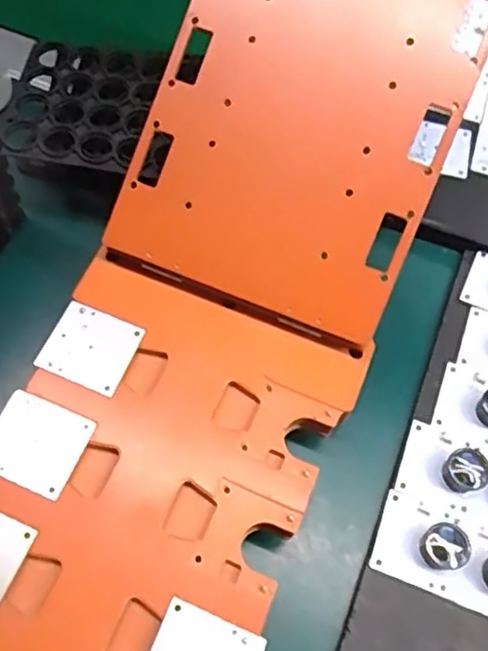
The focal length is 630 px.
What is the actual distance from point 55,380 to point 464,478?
0.23 meters

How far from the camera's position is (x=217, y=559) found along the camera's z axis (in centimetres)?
30.3

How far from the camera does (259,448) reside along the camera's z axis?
330 mm

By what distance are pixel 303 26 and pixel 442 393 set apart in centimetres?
22.1

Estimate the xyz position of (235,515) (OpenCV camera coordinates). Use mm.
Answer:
(-5, 95, 313)

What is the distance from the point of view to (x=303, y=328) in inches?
13.79

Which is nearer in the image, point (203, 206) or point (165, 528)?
point (165, 528)

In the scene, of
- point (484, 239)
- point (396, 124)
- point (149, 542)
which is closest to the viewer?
point (149, 542)

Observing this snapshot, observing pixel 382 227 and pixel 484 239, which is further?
pixel 484 239

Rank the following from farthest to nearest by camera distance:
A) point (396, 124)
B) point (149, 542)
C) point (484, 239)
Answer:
point (484, 239) → point (396, 124) → point (149, 542)

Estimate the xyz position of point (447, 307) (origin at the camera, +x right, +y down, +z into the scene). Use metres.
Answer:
(0.129, -0.011, 0.413)

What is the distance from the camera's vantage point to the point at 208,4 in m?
0.35

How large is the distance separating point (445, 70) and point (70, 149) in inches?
8.61

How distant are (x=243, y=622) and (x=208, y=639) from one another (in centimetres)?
1.8

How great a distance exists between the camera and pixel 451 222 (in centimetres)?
42.8

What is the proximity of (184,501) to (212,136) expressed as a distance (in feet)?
0.64

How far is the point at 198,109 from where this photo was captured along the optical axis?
0.35m

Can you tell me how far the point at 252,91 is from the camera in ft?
1.15

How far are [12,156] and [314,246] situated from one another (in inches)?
7.66

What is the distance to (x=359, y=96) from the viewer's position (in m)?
0.35

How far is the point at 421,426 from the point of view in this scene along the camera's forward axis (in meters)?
0.37

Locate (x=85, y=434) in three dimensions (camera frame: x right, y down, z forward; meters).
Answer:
(-0.083, 0.057, 0.323)

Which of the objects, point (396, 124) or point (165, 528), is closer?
point (165, 528)
